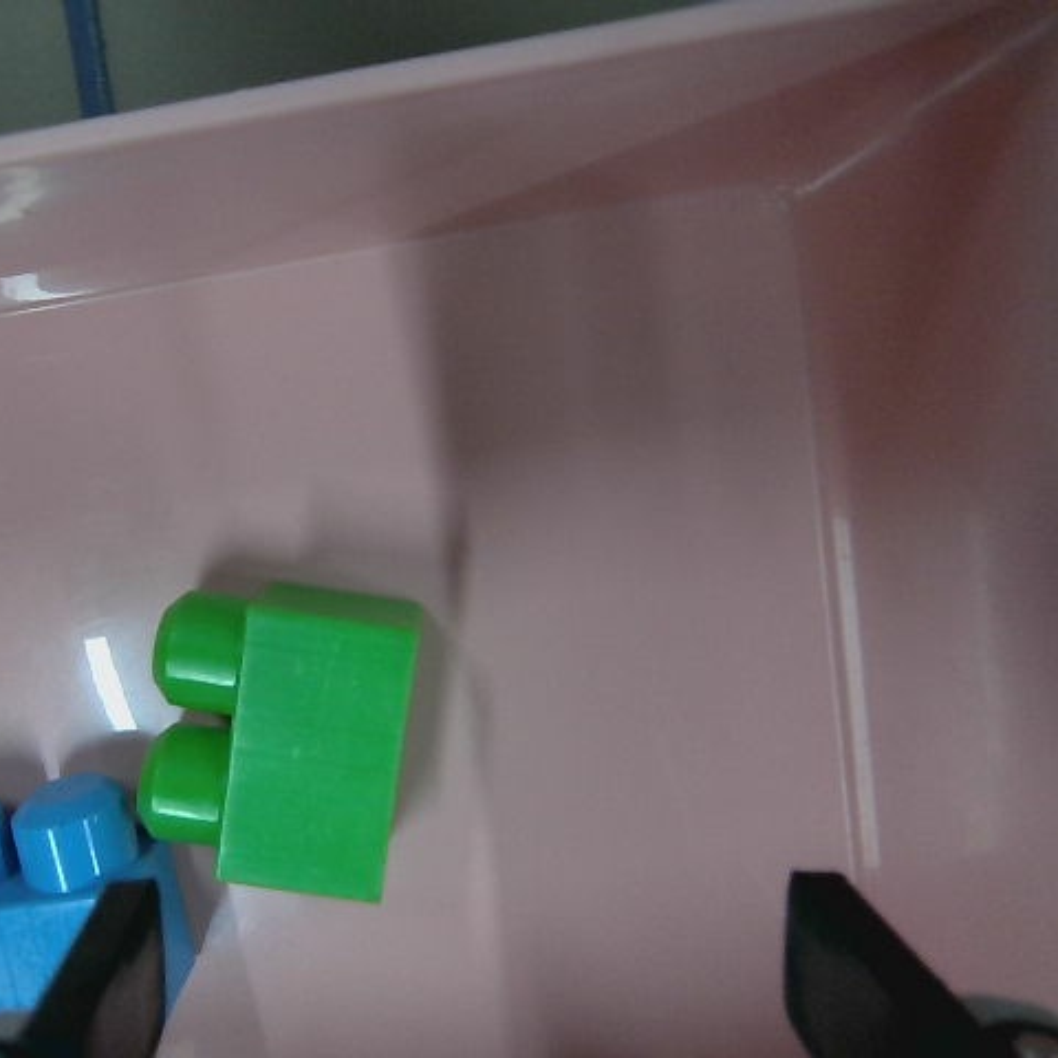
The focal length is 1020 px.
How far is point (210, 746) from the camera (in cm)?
23.1
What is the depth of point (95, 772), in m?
0.255
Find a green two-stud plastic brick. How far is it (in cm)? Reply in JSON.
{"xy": [287, 787], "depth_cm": 22.0}
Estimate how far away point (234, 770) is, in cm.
22.0
